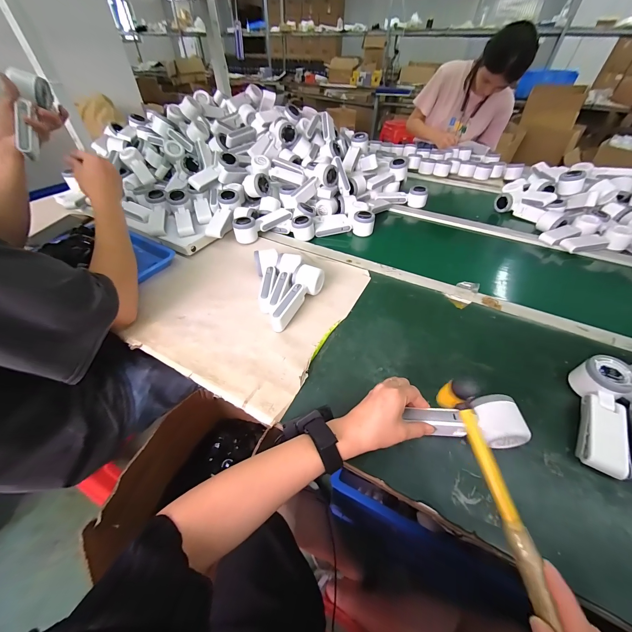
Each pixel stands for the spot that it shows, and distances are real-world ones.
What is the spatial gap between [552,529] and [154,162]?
1184 millimetres

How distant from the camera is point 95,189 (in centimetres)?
51.8

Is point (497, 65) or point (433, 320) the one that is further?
point (497, 65)

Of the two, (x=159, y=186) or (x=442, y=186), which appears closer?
(x=159, y=186)

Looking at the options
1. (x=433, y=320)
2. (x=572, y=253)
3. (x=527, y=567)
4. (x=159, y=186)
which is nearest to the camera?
(x=527, y=567)

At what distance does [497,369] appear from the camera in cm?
44.9

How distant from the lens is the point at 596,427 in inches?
14.01

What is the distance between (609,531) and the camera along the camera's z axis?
0.300m

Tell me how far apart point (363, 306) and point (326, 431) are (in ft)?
1.004

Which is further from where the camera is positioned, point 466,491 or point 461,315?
point 461,315

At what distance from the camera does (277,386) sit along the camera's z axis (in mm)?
429

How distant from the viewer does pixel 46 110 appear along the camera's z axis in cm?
56.7

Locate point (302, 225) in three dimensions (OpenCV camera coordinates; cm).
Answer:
(-3.6, -24.7, 72.6)

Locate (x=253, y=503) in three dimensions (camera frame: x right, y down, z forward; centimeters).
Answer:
(-6.3, 18.9, 26.8)

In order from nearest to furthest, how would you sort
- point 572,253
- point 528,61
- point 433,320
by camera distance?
point 433,320 → point 572,253 → point 528,61

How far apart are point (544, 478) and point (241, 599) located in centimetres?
45.7

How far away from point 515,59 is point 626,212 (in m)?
0.753

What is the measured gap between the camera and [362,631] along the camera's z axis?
622 millimetres

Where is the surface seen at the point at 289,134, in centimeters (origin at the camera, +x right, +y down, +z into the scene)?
(-8.0, -55.3, 81.2)

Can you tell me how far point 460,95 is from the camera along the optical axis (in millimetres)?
1284

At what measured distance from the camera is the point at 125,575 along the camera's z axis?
207 mm

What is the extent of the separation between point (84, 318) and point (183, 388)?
329 millimetres

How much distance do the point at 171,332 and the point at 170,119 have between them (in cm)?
81.2
